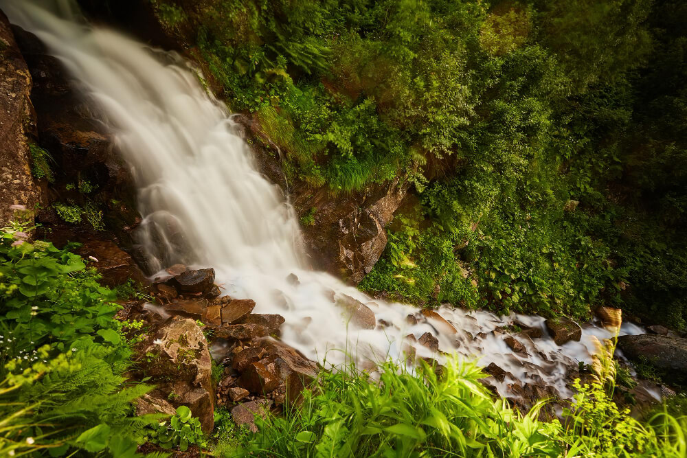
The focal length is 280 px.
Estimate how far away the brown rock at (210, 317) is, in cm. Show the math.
Edge pixels: (212, 305), (212, 326)
Physical span: about 28.9 cm
Span in pixels = 326 - 305 = 21 px
Distance = focal length * physical span / span in pixels = 280 * 28.9 / 21 = 385.3 cm
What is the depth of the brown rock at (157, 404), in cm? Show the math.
Edge pixels: (135, 409), (175, 408)
Physical span: about 30.9 cm
Span in pixels = sqrt((175 - 135)^2 + (409 - 408)^2) = 40 px
Distance = focal length * physical span / span in pixels = 280 * 30.9 / 40 = 216.3 cm
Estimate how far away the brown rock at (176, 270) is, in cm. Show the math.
Edge pixels: (168, 274), (185, 265)
Physical span: about 28.6 cm
Span in pixels = sqrt((185 - 168)^2 + (274 - 265)^2) = 19 px
Distance = focal length * physical span / span in pixels = 280 * 28.6 / 19 = 421.5 cm
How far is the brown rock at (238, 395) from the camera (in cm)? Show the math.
Edge pixels: (227, 394), (249, 394)
Physical span: about 24.0 cm
Span in pixels = 249 - 227 = 22 px
Distance = focal length * physical span / span in pixels = 280 * 24.0 / 22 = 305.5 cm
